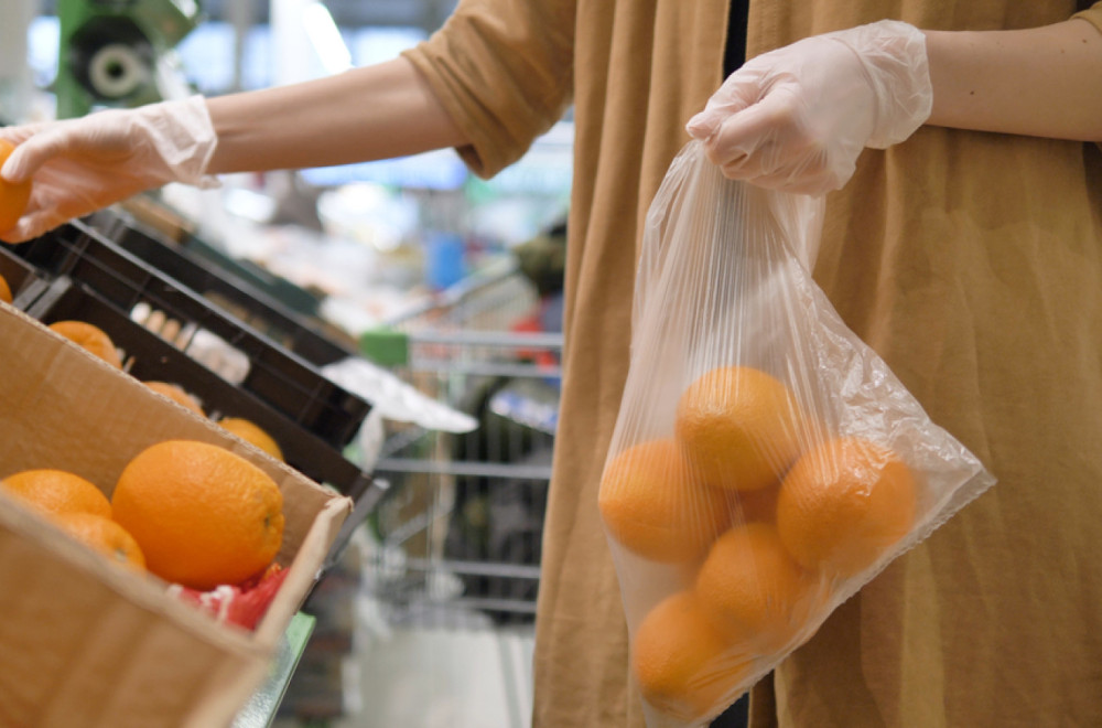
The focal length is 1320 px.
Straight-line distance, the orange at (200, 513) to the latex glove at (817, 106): 16.6 inches.
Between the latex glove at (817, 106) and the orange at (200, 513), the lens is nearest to the orange.
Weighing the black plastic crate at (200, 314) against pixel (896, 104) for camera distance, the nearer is pixel (896, 104).
